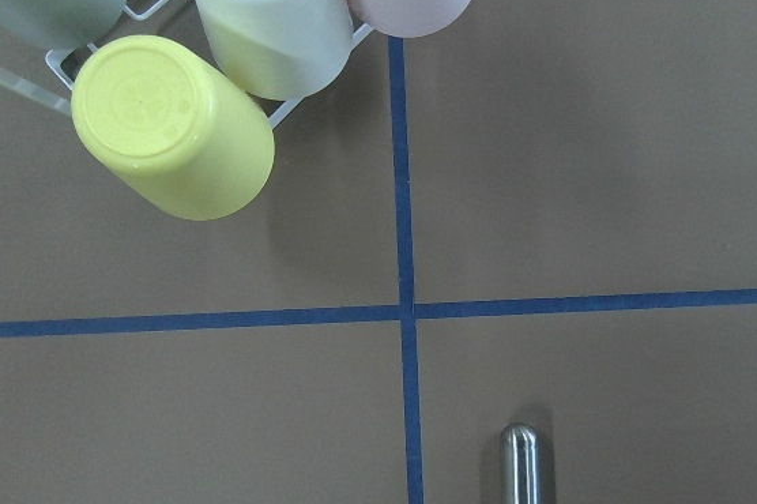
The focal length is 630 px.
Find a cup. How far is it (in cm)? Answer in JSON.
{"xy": [168, 124], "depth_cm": 25.1}
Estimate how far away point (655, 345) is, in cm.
40.4
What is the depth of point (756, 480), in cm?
40.3
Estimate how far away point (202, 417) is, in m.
0.405
